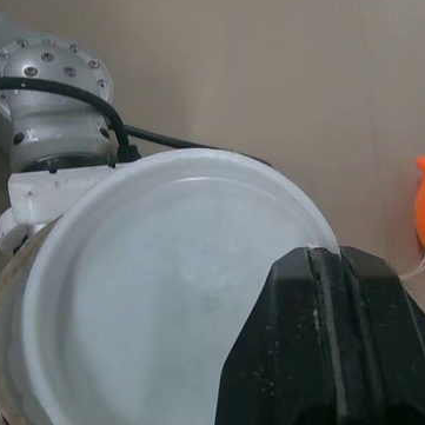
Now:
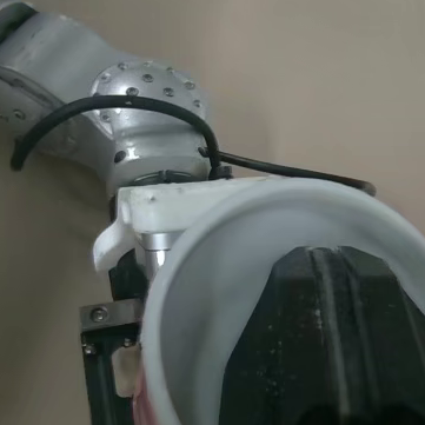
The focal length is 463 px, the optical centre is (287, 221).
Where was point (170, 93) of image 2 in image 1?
[71, 73]
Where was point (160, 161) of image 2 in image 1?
[61, 143]
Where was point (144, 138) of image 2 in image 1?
[43, 119]
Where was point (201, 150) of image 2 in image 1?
[104, 130]
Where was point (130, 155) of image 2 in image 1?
[28, 138]
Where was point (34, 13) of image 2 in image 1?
out of view
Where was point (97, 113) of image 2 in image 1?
out of view
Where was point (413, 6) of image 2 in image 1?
out of view
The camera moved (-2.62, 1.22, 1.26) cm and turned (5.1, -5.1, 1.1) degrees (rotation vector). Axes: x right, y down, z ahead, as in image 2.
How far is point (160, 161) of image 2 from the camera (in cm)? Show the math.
Match in image 1: (61, 143)
Lens distortion: small
With the camera's turn undone = (61, 143) rotated by (-5.1, 5.1, -1.1) degrees = (111, 191)
Disparity in x = 111 - 160 = -49 px
Pixels from centre = 111 - 287 = -176 px
Depth = (focal length * move right - pixels from centre * move ahead) / disparity = (463 * (-2.62) - (-176) * 1.26) / (-49) = (-1213.06 - (-221.76)) / (-49) = -991.3 / (-49) = 20.2 cm
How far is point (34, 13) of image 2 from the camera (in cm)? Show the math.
Match in image 1: out of view, so can't triangulate
Estimated depth ~ 22.5 cm
